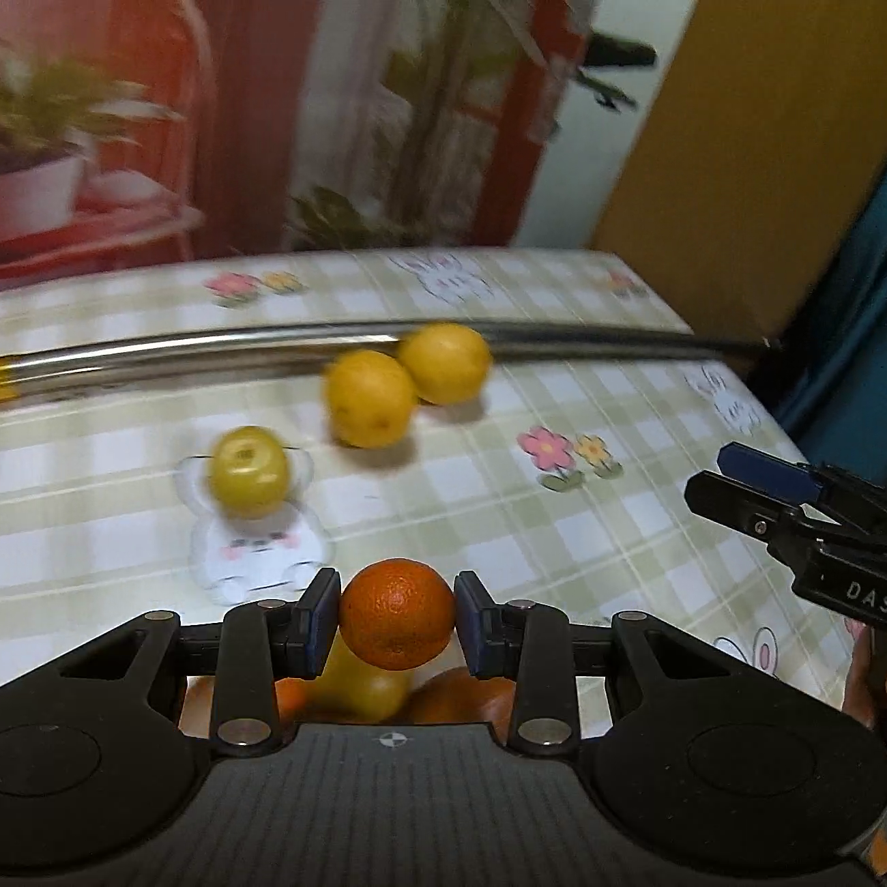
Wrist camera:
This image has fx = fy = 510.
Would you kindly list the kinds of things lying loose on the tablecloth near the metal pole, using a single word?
Fruit
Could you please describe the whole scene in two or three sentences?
A black gripper holds an orange fruit above a table covered with a checked cloth decorated with bunnies and flowers. Several yellow and yellow-green fruits rest on the table, and a shiny metal pole lies across it. Part of another gripper is visible at the right, and a backdrop showing a potted plant and a red chair stands behind the table.
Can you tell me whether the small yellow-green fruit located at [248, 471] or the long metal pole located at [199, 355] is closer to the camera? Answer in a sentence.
The small yellow-green fruit is the nearer one.
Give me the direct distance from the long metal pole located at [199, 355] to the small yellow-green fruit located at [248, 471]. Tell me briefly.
Roughly 0.114 m in a straight line.
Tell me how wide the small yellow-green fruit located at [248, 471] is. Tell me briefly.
Probably around 0.044 m.
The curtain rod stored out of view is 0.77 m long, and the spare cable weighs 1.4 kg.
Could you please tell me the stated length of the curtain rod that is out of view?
0.77 m
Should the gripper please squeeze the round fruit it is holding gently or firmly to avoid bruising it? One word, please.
Gently
